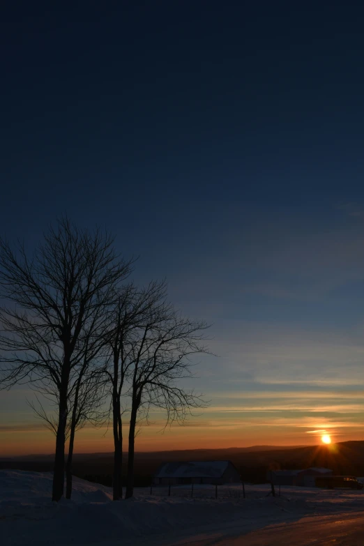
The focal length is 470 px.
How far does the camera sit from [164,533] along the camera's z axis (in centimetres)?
1658

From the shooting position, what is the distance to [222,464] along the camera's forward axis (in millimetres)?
78000

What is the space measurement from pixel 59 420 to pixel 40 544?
16.8 feet

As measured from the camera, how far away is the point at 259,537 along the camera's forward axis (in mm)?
15953

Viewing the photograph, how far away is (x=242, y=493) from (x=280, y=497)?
563 inches

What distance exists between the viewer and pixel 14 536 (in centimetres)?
1368

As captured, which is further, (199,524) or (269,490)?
(269,490)

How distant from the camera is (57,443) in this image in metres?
18.4

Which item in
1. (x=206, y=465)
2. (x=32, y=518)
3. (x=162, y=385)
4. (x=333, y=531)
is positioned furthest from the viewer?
(x=206, y=465)

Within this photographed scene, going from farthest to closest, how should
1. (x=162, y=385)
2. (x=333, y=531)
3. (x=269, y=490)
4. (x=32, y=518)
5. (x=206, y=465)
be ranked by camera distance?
1. (x=206, y=465)
2. (x=269, y=490)
3. (x=162, y=385)
4. (x=333, y=531)
5. (x=32, y=518)

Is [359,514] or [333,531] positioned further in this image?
[359,514]

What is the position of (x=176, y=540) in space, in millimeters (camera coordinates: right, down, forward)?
(-165, 8423, 14977)

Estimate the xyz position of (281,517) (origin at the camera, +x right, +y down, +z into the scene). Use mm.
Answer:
(4937, 12127, 23594)

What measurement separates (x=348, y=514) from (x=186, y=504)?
1029 centimetres

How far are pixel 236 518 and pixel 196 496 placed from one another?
18084mm

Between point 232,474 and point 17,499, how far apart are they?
63298mm

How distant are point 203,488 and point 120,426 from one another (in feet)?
116

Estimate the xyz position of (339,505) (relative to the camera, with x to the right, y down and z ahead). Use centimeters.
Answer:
(1077, 1588, 3238)

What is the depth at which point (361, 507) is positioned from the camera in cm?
3173

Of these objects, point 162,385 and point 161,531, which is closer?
point 161,531

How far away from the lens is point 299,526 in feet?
63.6

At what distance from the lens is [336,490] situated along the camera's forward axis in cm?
6031

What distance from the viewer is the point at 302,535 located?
54.0 ft
